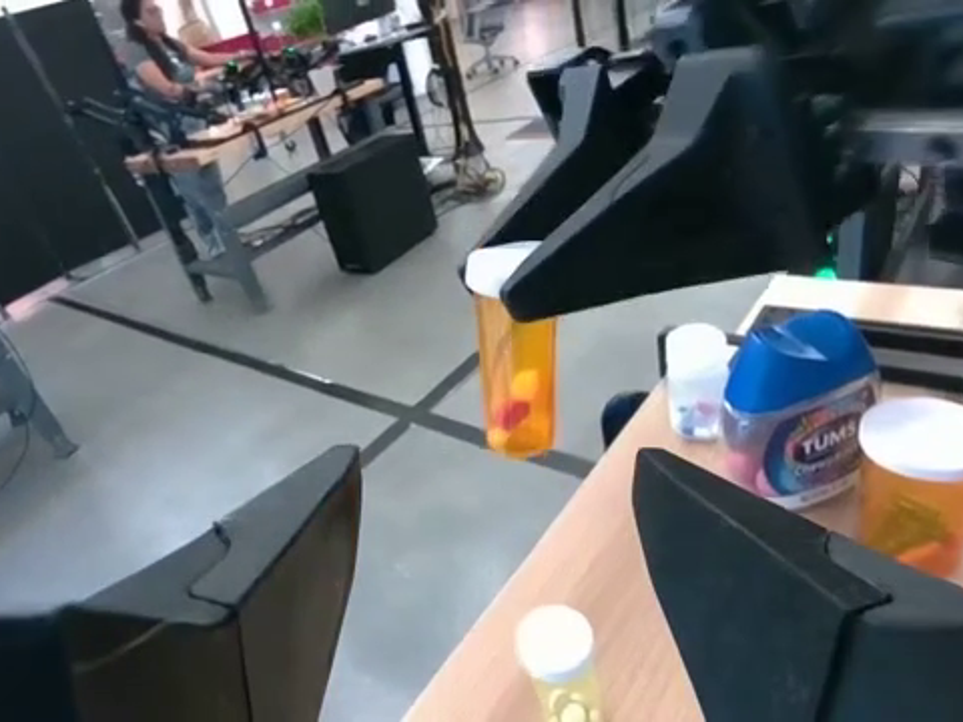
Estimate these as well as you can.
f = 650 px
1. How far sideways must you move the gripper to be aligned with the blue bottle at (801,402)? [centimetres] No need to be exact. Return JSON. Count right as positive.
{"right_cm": 14}
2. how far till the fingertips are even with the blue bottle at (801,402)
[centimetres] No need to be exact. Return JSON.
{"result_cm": 16}
